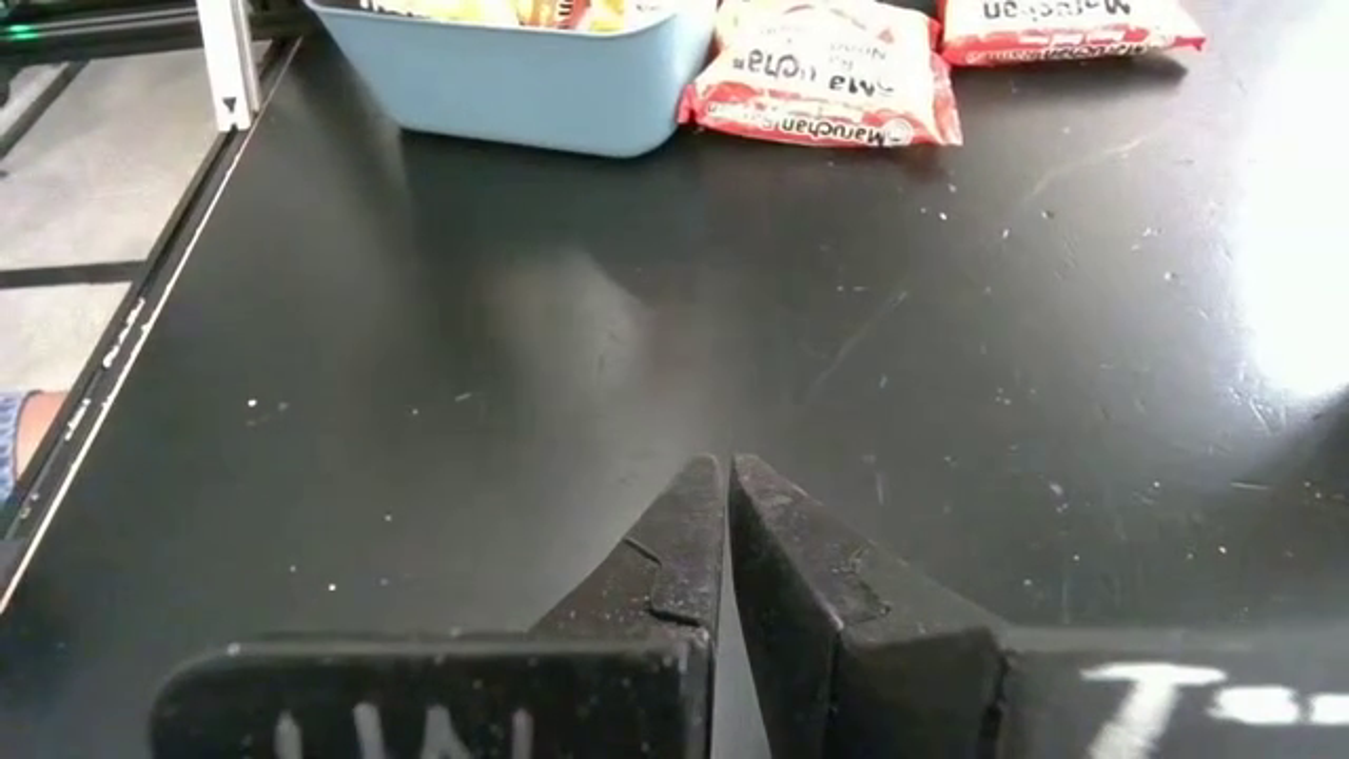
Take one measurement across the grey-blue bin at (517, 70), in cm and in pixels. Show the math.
Actual span ≈ 16.8 cm
Edges: (361, 79), (692, 79)
Apparent span = 692 − 361 = 331 px
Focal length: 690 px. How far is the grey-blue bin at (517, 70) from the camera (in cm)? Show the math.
Distance from the camera = focal length × actual span / apparent span = 690 × 16.8 / 331 = 35.0 cm
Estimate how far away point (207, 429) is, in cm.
28.5
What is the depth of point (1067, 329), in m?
0.280
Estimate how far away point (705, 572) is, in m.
0.069
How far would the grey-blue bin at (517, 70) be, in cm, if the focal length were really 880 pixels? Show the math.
Distance from the camera = focal length × actual span / apparent span = 880 × 16.8 / 331 = 44.7 cm
